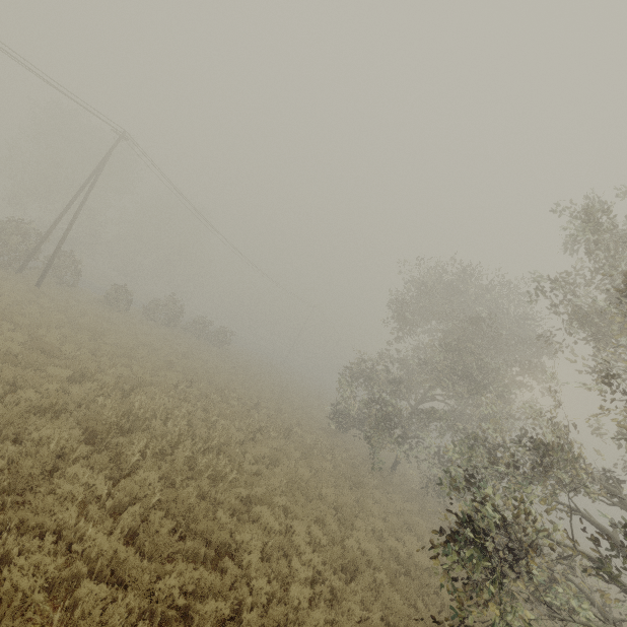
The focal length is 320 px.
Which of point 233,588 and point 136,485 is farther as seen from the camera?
point 136,485

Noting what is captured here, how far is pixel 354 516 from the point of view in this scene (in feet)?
40.2

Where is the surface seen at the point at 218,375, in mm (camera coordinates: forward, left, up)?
(22067, 6468, -4321)

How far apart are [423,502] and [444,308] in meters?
11.2

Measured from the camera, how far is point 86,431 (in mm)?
8574

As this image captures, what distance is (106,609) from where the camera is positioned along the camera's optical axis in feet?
16.3

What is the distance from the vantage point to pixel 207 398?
1590 centimetres

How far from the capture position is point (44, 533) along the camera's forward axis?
5.44 meters

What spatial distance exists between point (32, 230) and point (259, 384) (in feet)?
64.7

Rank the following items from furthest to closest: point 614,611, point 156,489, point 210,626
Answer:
point 614,611 > point 156,489 > point 210,626

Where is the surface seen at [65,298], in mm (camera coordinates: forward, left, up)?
(22333, 17126, 952)

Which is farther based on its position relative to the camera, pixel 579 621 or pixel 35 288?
pixel 35 288

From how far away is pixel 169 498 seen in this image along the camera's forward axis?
7.34 metres

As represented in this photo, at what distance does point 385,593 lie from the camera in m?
8.08

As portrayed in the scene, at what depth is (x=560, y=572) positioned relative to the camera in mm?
7908

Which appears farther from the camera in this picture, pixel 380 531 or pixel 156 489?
pixel 380 531

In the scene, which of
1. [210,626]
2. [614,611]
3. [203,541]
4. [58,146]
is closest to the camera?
[210,626]

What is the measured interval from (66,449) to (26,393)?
2660 mm

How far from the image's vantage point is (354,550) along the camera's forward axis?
30.8 ft

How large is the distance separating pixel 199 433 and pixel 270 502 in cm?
373

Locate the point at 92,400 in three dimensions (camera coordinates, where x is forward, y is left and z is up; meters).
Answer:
(10.46, 7.16, -2.85)
